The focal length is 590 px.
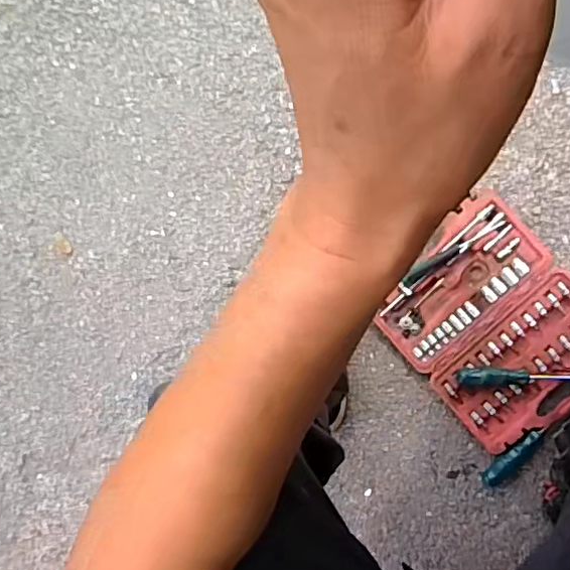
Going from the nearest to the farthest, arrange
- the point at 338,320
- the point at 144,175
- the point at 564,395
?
the point at 338,320, the point at 564,395, the point at 144,175

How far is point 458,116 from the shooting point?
15.7 centimetres

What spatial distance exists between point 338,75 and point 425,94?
23 millimetres

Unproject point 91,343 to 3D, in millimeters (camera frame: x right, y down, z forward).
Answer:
(-309, 103, 1010)

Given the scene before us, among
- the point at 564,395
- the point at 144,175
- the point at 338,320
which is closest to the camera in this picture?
the point at 338,320

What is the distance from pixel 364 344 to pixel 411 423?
140 millimetres

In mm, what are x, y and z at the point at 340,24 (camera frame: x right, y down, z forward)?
(15, -60, 152)

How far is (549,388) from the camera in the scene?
0.80 meters

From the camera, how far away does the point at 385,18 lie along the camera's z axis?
5.87 inches

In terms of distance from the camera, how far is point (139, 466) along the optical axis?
26.7 centimetres

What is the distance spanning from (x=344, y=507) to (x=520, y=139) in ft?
2.00

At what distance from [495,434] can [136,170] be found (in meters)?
0.69

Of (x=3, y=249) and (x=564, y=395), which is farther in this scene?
(x=3, y=249)

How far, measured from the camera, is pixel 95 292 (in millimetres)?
1012

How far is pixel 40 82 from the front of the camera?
1.06m

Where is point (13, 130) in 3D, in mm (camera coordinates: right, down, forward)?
(-426, -235, 1074)

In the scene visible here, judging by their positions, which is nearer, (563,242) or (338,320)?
(338,320)

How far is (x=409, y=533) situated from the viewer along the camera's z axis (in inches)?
33.07

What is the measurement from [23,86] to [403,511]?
0.90 meters

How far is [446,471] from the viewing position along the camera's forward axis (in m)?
0.84

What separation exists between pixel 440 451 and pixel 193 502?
67.6cm

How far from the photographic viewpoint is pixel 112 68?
3.379 feet

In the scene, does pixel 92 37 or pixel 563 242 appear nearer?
pixel 563 242
